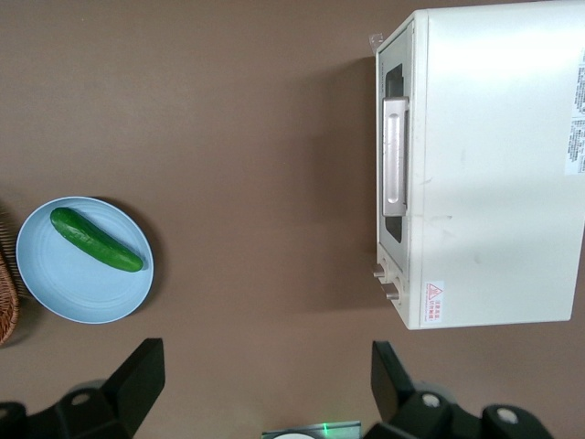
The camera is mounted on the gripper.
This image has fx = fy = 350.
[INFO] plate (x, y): (x=55, y=284)
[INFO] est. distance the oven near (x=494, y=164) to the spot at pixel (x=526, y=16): 14.6 cm
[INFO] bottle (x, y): not in the image
